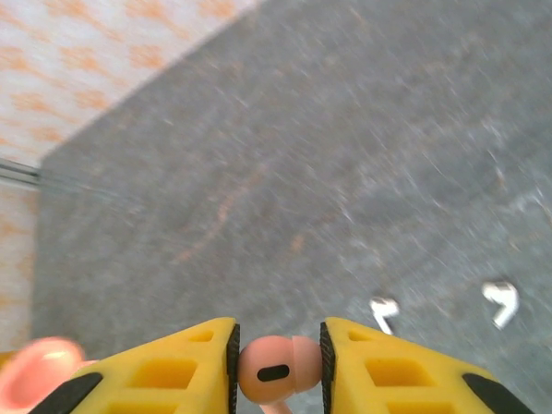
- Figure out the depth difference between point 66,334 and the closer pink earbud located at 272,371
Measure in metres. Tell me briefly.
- About 0.479 metres.
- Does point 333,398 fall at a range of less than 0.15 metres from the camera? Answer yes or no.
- yes
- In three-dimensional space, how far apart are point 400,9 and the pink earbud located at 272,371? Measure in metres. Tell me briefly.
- Just about 0.400 metres.
